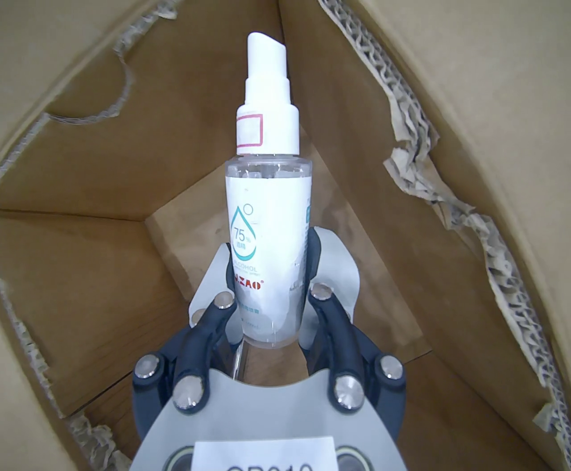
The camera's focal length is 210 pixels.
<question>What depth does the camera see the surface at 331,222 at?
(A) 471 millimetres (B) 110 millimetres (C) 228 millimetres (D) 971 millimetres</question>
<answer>(C)</answer>
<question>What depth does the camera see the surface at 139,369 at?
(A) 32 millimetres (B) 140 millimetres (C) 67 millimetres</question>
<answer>(C)</answer>
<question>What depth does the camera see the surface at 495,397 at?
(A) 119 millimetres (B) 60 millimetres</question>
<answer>(A)</answer>
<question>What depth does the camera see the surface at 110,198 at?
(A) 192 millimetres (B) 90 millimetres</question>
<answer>(A)</answer>
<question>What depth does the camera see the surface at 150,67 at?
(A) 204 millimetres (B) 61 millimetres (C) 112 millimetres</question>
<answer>(C)</answer>
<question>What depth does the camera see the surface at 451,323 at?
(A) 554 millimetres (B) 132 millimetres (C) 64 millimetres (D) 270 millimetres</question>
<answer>(B)</answer>
